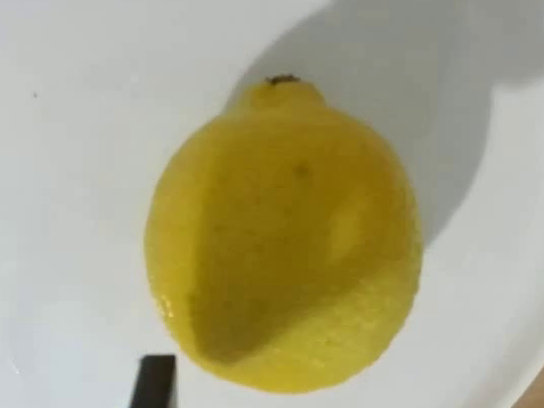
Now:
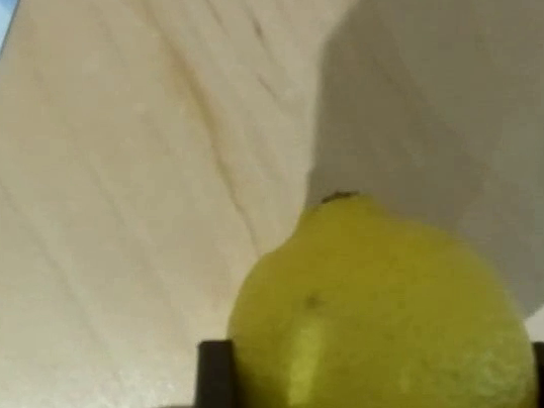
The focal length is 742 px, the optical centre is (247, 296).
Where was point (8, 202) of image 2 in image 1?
out of view
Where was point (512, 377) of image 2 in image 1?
moved
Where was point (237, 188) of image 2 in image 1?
out of view
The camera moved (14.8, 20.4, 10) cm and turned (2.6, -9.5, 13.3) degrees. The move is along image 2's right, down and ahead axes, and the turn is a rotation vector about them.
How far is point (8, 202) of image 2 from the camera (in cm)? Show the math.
Same point in image 1: out of view, so can't triangulate
Depth by eye: about 20.5 cm
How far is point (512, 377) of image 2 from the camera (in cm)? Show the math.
Same point in image 1: it moved, so can't triangulate
Depth by eye: about 13.7 cm
